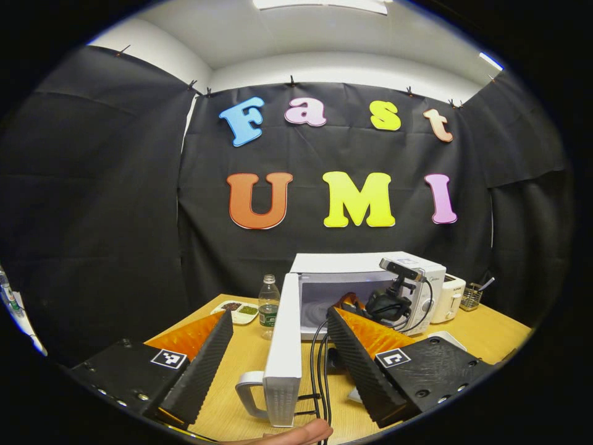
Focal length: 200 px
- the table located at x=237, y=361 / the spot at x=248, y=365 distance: 3.0 centimeters.
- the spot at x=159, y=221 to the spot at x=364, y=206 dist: 91.4 centimeters.
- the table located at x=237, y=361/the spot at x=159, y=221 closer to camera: The table located at x=237, y=361.
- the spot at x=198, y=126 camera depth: 85.4 centimeters.
